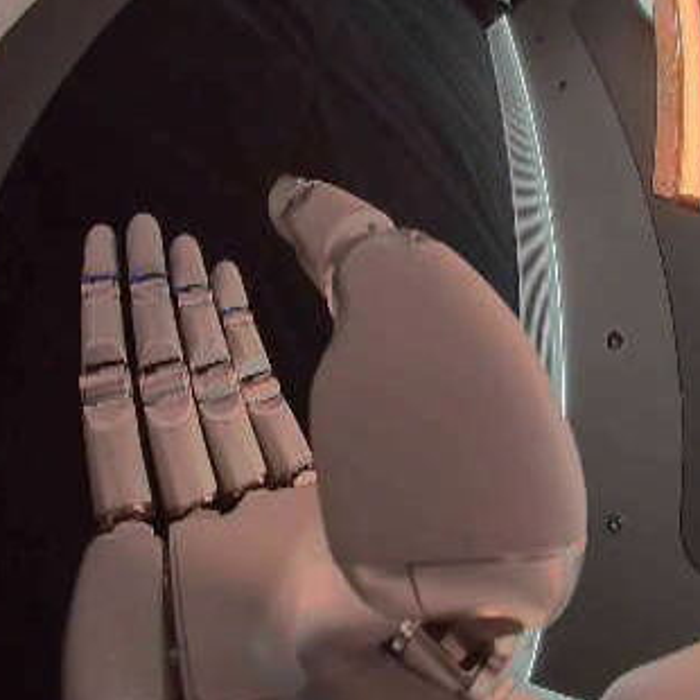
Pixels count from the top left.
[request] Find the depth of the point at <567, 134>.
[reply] Approx. 127 centimetres
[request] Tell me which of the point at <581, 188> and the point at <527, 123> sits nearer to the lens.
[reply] The point at <581, 188>
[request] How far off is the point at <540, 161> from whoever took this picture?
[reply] Approx. 140 centimetres
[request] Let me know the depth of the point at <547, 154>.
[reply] Approx. 137 centimetres
